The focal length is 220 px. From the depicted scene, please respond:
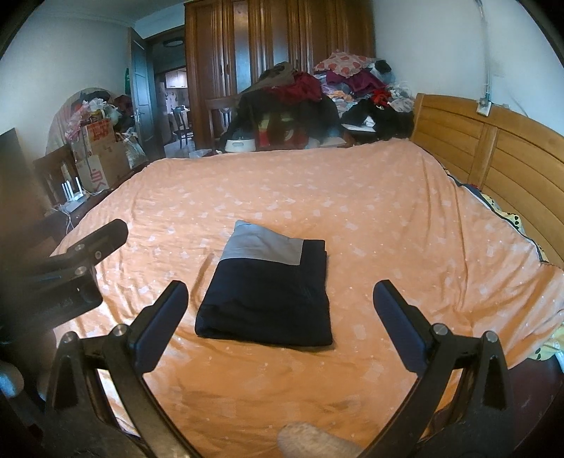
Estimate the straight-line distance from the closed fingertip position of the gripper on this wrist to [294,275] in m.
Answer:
0.347

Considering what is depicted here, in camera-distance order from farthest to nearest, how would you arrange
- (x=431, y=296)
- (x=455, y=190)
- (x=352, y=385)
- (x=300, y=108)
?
(x=300, y=108), (x=455, y=190), (x=431, y=296), (x=352, y=385)

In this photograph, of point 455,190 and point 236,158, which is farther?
point 236,158

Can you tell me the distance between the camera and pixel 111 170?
142.3 cm

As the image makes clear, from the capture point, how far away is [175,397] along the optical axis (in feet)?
0.842

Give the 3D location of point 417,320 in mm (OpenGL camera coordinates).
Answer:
(59, -39, -73)

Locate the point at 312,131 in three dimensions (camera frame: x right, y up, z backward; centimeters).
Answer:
(24.7, 71.8, -148.3)

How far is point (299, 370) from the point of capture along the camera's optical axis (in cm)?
31.9

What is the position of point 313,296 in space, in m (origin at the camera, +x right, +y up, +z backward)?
(0.072, -0.141, -0.433)

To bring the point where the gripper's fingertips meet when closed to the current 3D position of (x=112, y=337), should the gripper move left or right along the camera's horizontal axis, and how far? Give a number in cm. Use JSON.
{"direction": "left", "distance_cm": 7.1}

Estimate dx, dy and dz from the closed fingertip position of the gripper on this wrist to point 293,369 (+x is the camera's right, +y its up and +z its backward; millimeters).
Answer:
(25, -207, -192)

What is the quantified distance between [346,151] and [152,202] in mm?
1089

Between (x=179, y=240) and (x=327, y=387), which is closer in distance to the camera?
(x=327, y=387)

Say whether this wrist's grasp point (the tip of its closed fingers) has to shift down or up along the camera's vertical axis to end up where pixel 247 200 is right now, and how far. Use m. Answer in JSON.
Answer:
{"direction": "up", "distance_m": 0.141}

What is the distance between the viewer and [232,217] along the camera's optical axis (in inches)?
27.94

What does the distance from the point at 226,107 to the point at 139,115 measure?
107.3cm

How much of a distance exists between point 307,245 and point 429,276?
0.337m

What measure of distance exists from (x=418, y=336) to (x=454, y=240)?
631mm

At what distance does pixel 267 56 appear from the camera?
153.4 cm

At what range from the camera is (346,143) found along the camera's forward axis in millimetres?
1411

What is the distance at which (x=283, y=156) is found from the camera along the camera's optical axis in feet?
3.957

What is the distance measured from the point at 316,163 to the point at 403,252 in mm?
709

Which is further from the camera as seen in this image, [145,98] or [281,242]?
[145,98]

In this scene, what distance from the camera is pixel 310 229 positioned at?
2.137 ft

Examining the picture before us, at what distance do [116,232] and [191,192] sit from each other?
0.814m

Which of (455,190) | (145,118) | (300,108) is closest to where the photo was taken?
(455,190)

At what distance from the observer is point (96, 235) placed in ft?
0.317
